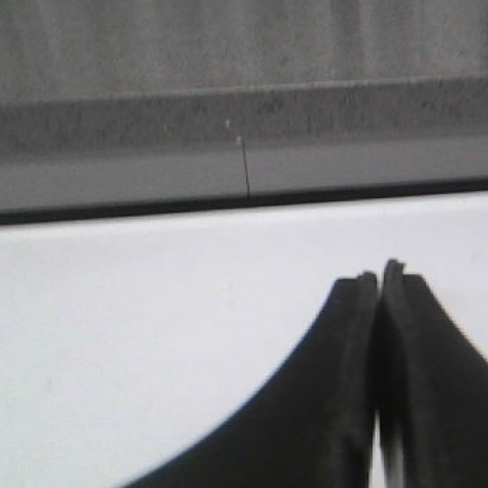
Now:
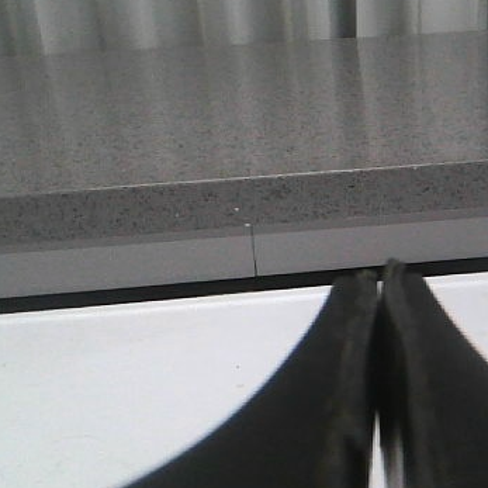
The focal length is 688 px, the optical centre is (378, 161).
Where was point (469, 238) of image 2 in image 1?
[466, 156]
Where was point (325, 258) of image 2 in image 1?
[319, 175]
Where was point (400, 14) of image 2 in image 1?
out of view
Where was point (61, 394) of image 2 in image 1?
[50, 305]
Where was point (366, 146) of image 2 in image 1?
[362, 59]
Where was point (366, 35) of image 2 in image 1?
out of view
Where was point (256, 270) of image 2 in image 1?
[248, 186]
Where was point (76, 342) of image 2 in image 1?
[65, 254]
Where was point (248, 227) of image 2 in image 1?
[239, 141]
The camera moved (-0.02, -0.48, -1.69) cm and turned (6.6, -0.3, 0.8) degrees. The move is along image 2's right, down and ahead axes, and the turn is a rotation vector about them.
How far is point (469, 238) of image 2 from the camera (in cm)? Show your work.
Same point in image 1: (466, 156)
Lens distortion: small
With the camera's turn undone = (466, 156) rotated by (-6.6, 0.3, -0.8) degrees = (471, 234)
Shift in y = 234 - 238 = -4 px, too small to triangulate
Depth by eye: about 55.1 cm
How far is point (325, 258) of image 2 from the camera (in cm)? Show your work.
Same point in image 1: (319, 175)
Lens distortion: small
With the camera's turn undone = (319, 175) rotated by (-6.6, 0.3, -0.8) degrees = (323, 256)
Shift in x = 323 - 325 = -2 px, too small to triangulate
Depth by eye: about 54.8 cm
